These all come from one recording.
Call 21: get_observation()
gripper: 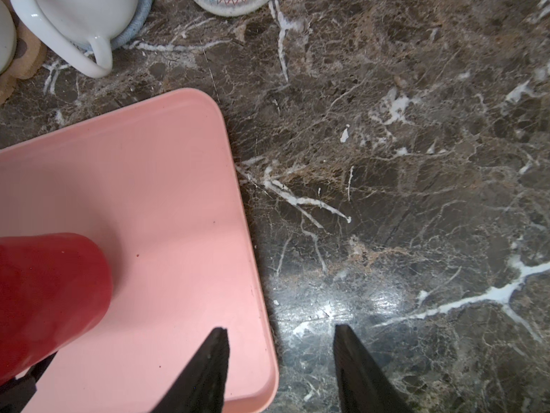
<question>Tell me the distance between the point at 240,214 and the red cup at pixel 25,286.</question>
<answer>about 5.5 in</answer>
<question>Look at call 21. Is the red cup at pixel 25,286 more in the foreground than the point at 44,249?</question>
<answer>yes</answer>
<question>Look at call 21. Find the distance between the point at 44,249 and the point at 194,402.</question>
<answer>about 7.3 in</answer>
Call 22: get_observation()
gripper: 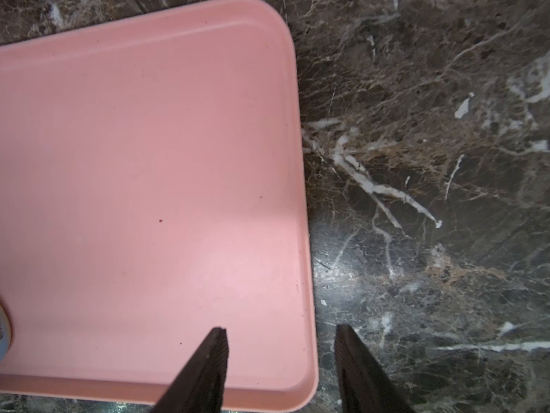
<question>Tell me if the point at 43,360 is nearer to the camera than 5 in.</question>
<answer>no</answer>
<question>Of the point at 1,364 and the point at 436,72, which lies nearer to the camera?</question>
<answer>the point at 436,72</answer>
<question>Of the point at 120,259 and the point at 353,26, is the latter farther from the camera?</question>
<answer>no</answer>
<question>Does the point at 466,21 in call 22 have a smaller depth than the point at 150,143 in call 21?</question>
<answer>yes</answer>
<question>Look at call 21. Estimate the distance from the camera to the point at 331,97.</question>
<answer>about 8.0 in</answer>
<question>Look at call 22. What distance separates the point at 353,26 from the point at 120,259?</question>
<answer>about 9.1 in</answer>
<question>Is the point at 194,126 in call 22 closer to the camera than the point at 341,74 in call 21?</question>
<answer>yes</answer>
